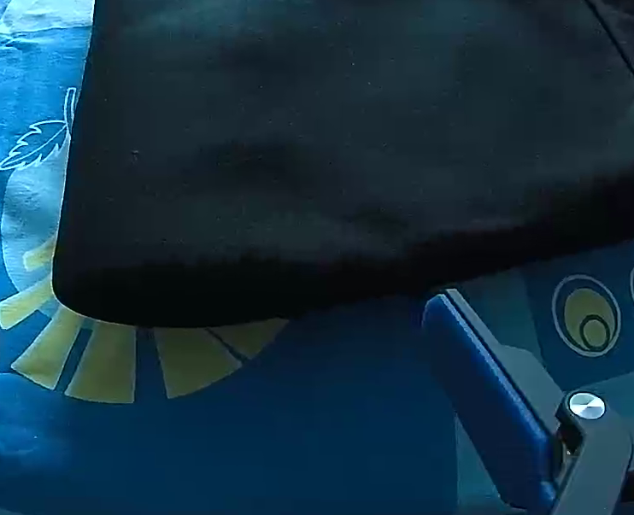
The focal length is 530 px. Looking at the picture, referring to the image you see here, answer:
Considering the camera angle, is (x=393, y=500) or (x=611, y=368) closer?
(x=393, y=500)

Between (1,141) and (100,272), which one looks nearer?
(100,272)

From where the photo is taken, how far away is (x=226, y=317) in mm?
169

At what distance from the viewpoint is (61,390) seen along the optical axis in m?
0.16

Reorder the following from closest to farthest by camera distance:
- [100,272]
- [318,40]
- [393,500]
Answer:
[100,272] < [393,500] < [318,40]

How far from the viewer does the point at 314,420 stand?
0.17 metres

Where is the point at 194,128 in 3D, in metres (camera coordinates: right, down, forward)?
(-0.039, -0.042, 0.163)

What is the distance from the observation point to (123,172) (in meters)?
0.15

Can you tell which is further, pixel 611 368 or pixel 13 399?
pixel 611 368

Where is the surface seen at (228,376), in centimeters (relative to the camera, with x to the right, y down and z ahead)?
(-2.9, 4.1, 17.6)

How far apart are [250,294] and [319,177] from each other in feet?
0.14

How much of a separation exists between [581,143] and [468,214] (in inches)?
2.56

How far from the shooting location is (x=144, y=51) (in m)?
0.18

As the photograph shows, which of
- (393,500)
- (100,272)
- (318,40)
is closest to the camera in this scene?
(100,272)

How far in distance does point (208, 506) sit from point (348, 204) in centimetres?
10.6

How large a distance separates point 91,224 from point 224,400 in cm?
7.3

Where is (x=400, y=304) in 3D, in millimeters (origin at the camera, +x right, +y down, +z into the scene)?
(32, 18, 197)

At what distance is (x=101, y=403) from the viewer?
0.16 m

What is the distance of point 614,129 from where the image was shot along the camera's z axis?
19.1 centimetres

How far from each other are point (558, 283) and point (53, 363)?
20.0cm

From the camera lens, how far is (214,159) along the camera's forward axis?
15.9cm

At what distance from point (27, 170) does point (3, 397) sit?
10.0 centimetres

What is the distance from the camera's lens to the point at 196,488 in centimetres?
15.7
